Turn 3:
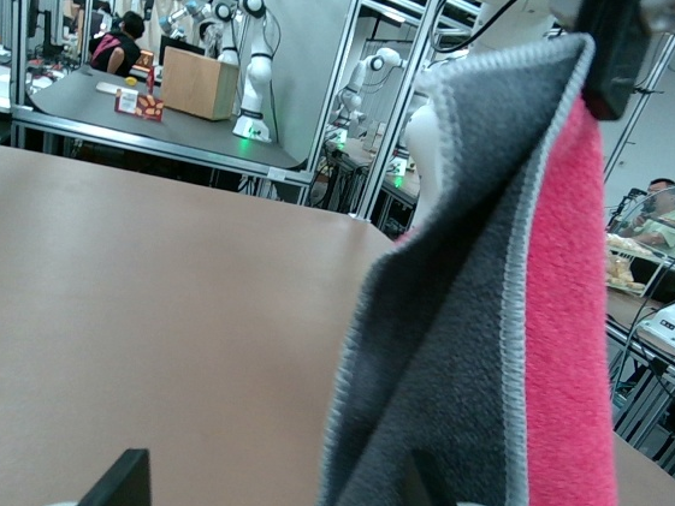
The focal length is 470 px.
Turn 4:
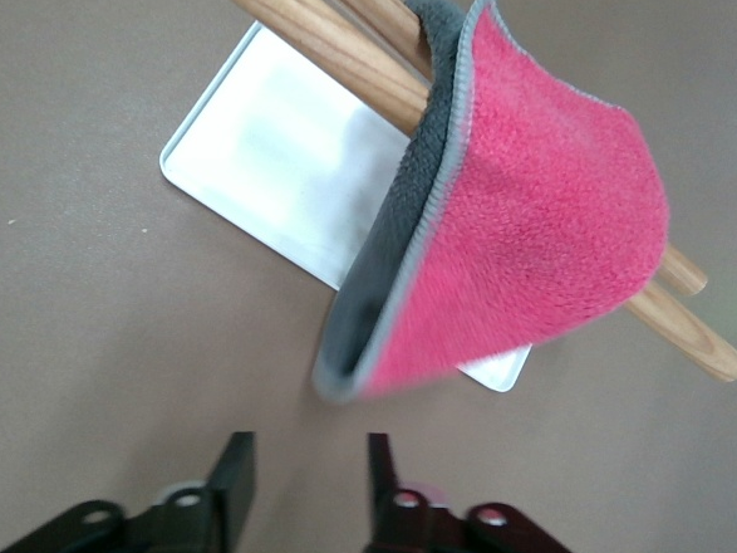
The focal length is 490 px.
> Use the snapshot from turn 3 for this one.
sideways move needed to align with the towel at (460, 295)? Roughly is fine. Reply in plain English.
Taken left-right from the claw, the towel at (460, 295) is located 54 mm right.
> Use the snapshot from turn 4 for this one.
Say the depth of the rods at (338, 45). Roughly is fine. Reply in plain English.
The rods at (338, 45) appears at a camera distance of 131 mm.
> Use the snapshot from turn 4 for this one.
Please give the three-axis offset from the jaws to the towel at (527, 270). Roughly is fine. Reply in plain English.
My fingers reach the towel at (527, 270) once I move 69 mm right, 65 mm up and 6 mm back.
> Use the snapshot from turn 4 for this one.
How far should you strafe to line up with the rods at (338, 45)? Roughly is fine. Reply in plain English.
The arm's lateral step to align the jaws with the rods at (338, 45) is 9 mm right.
